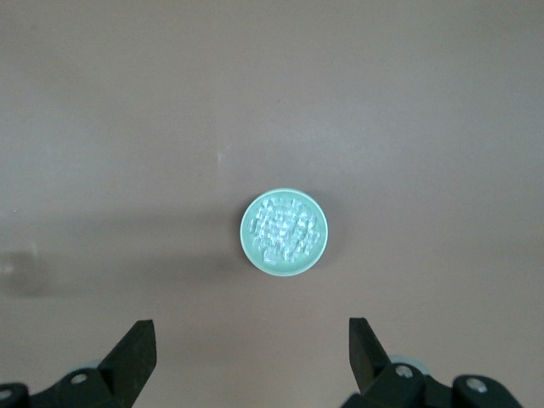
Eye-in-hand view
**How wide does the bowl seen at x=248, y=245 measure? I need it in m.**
About 0.137 m.

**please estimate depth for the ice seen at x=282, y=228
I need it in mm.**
Roughly 535 mm.

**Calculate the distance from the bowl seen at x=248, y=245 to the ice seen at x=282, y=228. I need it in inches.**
That's roughly 2.4 in.

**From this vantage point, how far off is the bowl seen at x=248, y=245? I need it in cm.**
Looks like 52.4 cm.

